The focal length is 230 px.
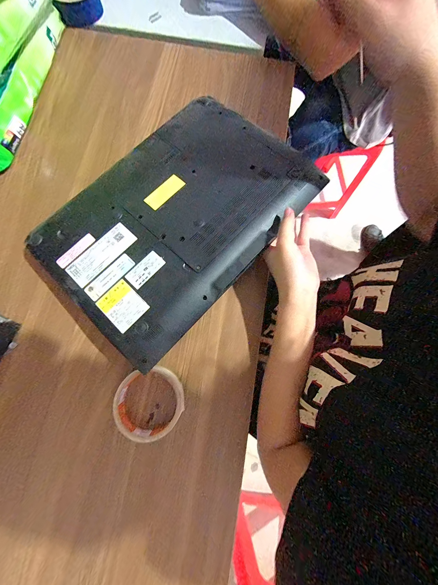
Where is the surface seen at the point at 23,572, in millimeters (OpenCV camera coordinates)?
(-229, 329, 268)

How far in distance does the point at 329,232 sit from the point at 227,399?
125.5 cm

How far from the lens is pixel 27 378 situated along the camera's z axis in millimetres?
327

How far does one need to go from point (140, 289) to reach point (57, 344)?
16.1 centimetres

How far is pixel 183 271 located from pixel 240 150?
208 mm

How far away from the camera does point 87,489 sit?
0.292 m

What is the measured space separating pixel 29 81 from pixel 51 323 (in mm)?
422

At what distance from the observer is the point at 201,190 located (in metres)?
0.333

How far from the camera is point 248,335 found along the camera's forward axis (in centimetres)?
33.5

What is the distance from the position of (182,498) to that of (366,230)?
4.592 feet

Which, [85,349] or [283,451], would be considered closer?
[283,451]

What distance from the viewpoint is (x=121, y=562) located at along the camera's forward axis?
279 mm

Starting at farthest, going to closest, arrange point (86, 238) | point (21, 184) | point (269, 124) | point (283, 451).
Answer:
point (269, 124)
point (21, 184)
point (86, 238)
point (283, 451)

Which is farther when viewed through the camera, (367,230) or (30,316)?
(367,230)

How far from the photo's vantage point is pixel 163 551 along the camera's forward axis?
0.283 m

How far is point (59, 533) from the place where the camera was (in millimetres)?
281

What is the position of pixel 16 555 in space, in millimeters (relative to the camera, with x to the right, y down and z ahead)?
(-240, 311, 271)

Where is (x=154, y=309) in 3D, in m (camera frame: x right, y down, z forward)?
(-0.081, 0.022, 0.286)

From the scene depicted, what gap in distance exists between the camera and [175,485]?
0.304m

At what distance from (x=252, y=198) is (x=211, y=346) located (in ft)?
0.715

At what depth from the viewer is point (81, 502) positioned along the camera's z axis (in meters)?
0.289

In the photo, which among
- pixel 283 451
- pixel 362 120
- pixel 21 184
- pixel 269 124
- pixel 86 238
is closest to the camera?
pixel 283 451

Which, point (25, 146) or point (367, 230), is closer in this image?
point (25, 146)
